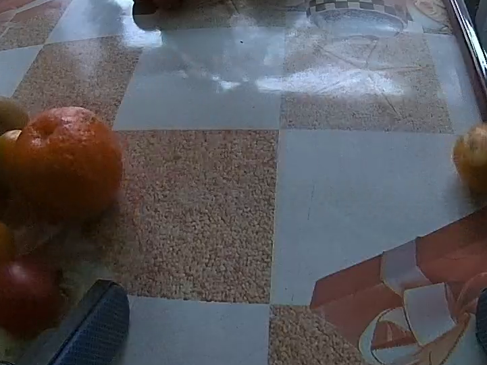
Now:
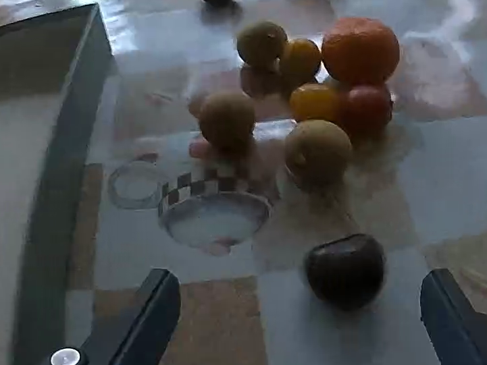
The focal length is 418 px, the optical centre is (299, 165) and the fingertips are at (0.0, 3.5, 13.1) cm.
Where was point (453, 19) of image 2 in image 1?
[316, 75]
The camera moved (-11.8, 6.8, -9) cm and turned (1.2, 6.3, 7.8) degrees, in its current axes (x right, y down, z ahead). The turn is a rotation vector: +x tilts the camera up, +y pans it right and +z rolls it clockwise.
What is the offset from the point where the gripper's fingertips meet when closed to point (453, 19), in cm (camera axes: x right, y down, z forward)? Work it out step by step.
Same point in image 1: (316, 75)
Lens distortion: too large to triangulate
Depth by eye ≈ 25.6 cm
Right of the camera ≈ 10.4 cm
Down from the camera ≈ -9.8 cm
From the fingertips = (right, down, depth) − fingertips = (10.4, -9.8, 25.6) − (0.0, 3.5, 13.1) = (10.4, -13.3, 12.5) cm
Is that point where the fingertips would close? no
